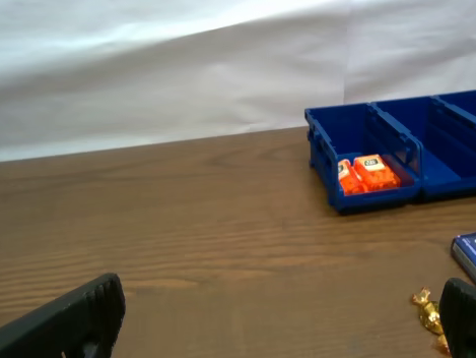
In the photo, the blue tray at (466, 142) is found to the right of the gripper.
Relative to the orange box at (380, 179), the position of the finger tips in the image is lower.
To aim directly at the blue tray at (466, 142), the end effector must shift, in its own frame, down.
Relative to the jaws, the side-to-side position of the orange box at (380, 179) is 0.108 metres to the right.
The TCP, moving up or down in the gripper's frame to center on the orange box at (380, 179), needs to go 0.108 metres down.
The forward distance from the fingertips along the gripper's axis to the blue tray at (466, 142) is 0.346 metres.
